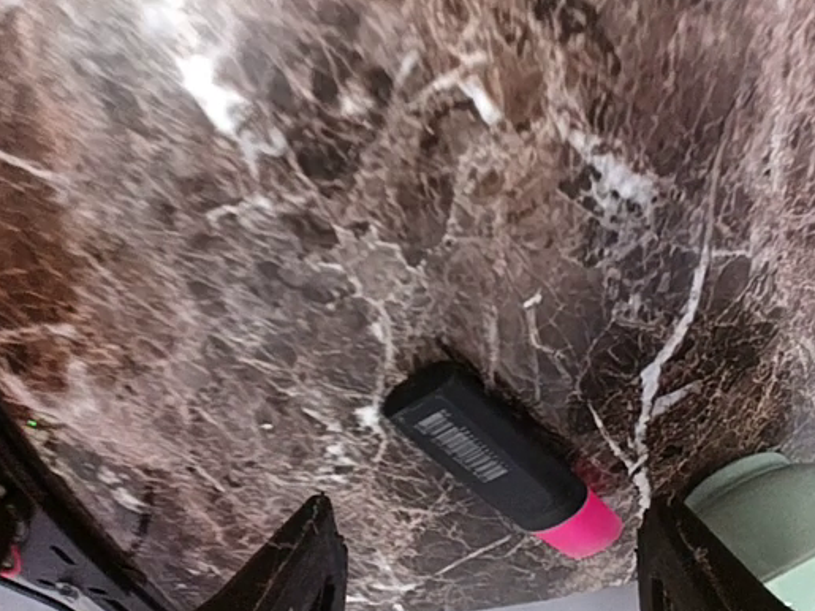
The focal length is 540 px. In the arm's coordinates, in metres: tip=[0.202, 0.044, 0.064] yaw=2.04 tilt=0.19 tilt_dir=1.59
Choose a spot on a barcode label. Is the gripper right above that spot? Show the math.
Barcode label: at (458, 442)
Going straight down, the gripper lands at: (460, 372)
Offset right in the picture: about -0.001 m
Offset up in the picture: about -0.021 m
Picture right, in the arm's axes = (cos(yaw), sin(yaw)) = (cos(2.04), sin(2.04)) = (-0.452, 0.892)
Picture up, in the arm's axes = (-sin(yaw), cos(yaw)) = (-0.892, -0.452)
Move = offset right * picture right + offset up * picture up = -0.001 * (-0.452, 0.892) + (-0.021) * (-0.892, -0.452) = (0.019, 0.009) m
Target = tip + move = (0.202, 0.044) + (0.019, 0.009) = (0.221, 0.053) m
Distance to move = sqrt(0.019^2 + 0.009^2) = 0.021 m
Lined up (within 0.02 m)? 0.021 >= 0.02, so no
